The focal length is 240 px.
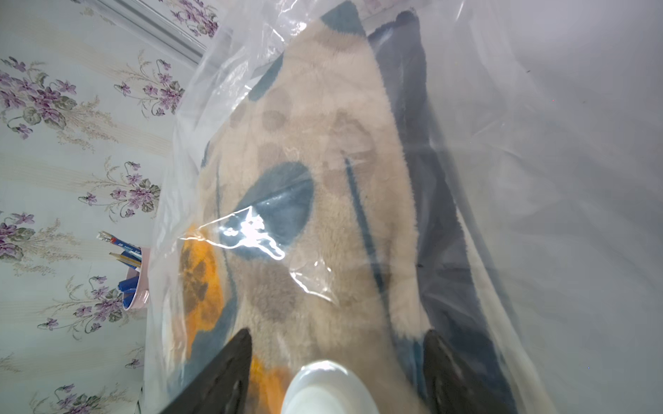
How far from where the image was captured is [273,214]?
136mm

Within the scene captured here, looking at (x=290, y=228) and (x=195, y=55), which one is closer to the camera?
(x=290, y=228)

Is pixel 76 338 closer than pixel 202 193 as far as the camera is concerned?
No

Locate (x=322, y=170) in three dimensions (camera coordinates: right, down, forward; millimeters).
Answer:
(-4, -18, 125)

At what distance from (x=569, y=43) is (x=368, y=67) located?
0.165 metres

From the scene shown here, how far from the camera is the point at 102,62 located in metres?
0.453

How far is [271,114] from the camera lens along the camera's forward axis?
0.150 meters

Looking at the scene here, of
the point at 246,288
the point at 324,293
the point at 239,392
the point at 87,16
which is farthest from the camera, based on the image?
the point at 87,16

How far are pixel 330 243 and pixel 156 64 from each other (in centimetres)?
62.8

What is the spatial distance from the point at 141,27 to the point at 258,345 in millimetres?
648

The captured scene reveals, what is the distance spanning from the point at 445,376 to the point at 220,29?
0.614 meters

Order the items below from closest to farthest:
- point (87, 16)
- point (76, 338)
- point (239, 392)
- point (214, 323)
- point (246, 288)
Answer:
point (239, 392) → point (246, 288) → point (214, 323) → point (87, 16) → point (76, 338)

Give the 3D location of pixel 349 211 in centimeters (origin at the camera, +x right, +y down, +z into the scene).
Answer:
(0.9, 0.2, 11.6)

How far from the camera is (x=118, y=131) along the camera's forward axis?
0.484 meters

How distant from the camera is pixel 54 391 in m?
0.468

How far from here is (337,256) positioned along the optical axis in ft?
0.373

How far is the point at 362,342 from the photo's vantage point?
0.101m

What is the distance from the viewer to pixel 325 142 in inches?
5.03

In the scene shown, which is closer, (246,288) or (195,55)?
(246,288)

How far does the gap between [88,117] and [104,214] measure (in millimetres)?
178

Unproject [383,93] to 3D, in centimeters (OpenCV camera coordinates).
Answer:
(2.7, -5.5, 12.4)

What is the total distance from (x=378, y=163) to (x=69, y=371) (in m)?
0.740

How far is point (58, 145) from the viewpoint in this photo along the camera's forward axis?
429 millimetres
